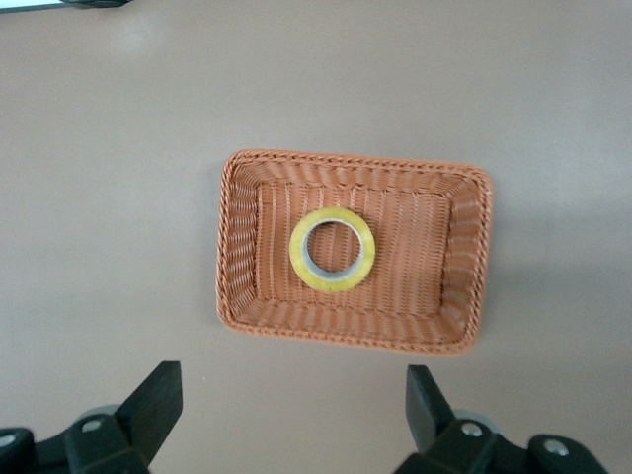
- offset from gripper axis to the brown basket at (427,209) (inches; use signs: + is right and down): [6.3, -2.9]
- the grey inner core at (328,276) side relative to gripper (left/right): right
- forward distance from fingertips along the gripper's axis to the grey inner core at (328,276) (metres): 0.361
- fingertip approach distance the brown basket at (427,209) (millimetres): 379
